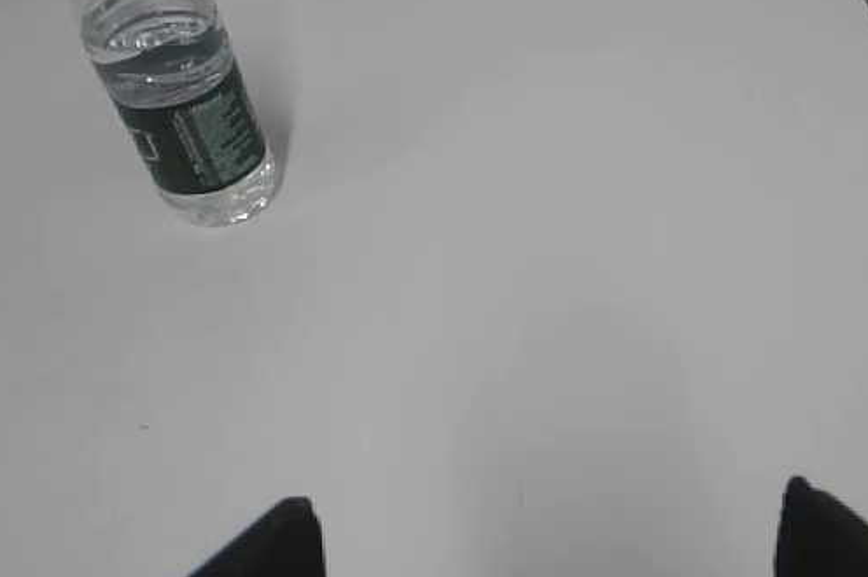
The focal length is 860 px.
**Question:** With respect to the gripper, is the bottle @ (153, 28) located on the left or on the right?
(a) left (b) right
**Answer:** a

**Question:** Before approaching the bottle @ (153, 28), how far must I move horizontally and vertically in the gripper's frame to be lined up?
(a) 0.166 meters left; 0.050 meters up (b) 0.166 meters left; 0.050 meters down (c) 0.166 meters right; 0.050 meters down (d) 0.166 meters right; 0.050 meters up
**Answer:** a

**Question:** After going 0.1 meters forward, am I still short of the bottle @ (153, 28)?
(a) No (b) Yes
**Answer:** b

